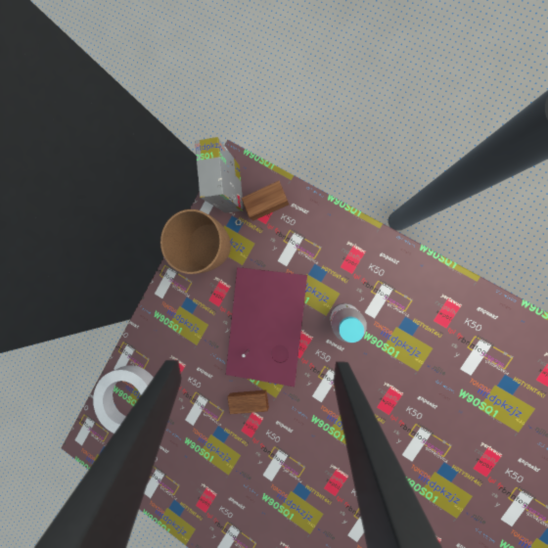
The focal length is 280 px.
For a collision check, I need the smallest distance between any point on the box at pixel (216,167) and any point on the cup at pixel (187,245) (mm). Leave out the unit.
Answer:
15
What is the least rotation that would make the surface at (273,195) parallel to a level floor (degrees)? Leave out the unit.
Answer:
0
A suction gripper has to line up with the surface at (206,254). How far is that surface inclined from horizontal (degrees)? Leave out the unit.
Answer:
0
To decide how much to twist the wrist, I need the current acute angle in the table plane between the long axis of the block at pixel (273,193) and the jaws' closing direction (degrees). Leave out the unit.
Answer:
23
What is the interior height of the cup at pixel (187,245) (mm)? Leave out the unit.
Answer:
69
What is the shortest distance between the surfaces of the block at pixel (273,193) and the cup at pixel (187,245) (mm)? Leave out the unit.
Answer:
42
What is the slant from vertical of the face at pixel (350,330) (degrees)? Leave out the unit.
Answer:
90
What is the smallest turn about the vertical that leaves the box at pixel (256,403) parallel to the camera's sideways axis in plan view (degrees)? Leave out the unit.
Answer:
9
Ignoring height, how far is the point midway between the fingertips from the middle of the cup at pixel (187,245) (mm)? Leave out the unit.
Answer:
177
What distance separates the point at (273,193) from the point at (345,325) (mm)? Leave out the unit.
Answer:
224
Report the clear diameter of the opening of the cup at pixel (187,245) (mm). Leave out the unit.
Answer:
87
